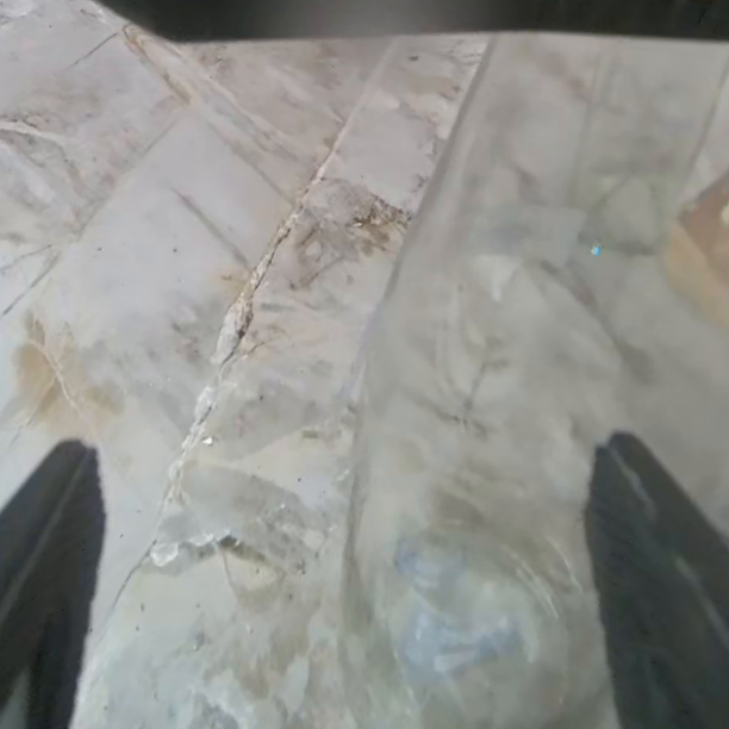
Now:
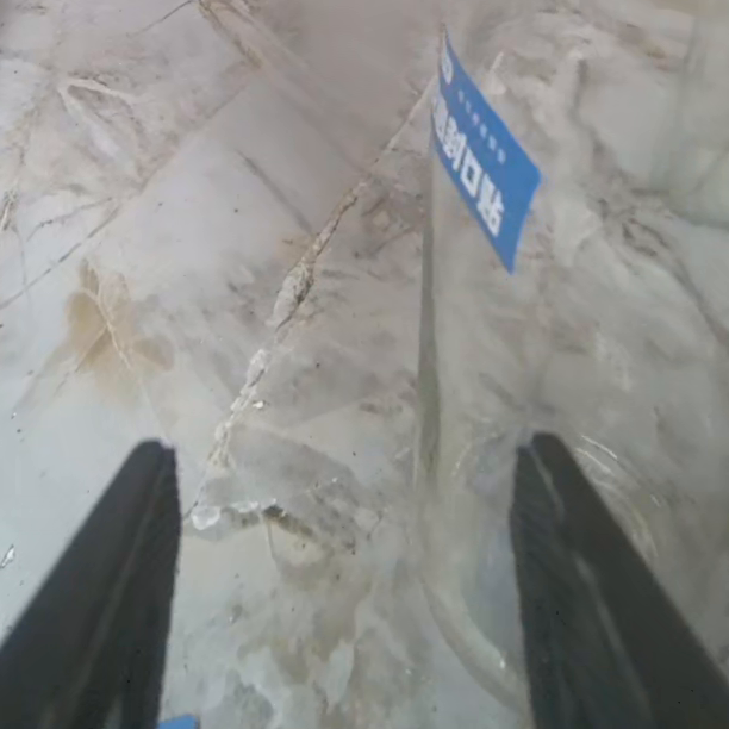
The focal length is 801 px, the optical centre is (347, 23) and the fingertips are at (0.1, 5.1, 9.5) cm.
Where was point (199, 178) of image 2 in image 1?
[136, 218]
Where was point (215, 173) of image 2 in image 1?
[151, 212]
